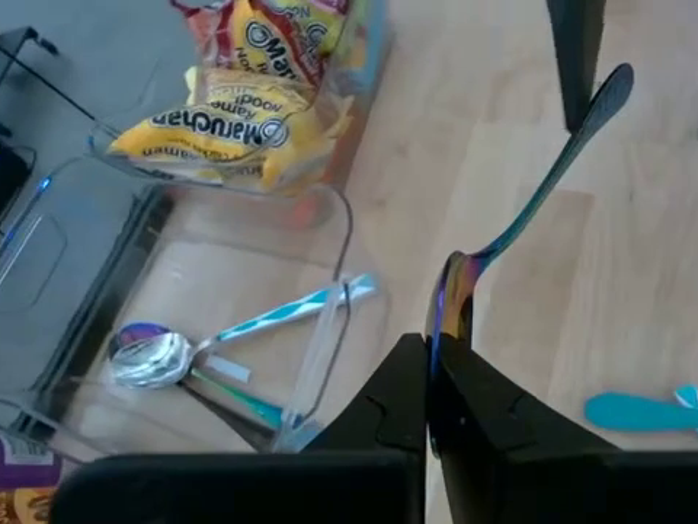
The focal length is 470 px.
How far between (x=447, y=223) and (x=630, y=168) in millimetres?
126

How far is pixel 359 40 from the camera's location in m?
0.385

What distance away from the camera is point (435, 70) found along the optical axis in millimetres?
397

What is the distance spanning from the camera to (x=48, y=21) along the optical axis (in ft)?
8.935

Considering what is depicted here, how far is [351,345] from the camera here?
323 millimetres

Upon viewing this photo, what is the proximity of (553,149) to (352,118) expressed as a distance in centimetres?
15.5

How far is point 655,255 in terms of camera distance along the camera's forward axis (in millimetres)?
273

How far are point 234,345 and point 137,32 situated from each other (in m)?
2.508

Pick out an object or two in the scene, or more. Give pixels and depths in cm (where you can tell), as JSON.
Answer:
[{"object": "light blue striped utensil", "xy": [290, 309], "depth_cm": 33.5}, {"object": "iridescent spoon", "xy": [534, 197]}, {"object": "metal spoon", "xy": [149, 354], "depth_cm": 34.7}]

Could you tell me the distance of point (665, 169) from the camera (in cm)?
29.1

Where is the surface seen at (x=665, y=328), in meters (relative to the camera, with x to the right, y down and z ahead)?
(0.180, 0.038, 0.255)

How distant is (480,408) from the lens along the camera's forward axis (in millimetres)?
68

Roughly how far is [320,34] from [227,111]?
0.109 m

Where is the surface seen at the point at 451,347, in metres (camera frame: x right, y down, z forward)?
(0.021, 0.017, 0.095)

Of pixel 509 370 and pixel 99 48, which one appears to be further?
pixel 99 48

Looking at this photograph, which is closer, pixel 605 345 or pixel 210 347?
pixel 605 345

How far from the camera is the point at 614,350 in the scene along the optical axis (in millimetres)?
261

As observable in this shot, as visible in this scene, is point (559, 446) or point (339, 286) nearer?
point (559, 446)
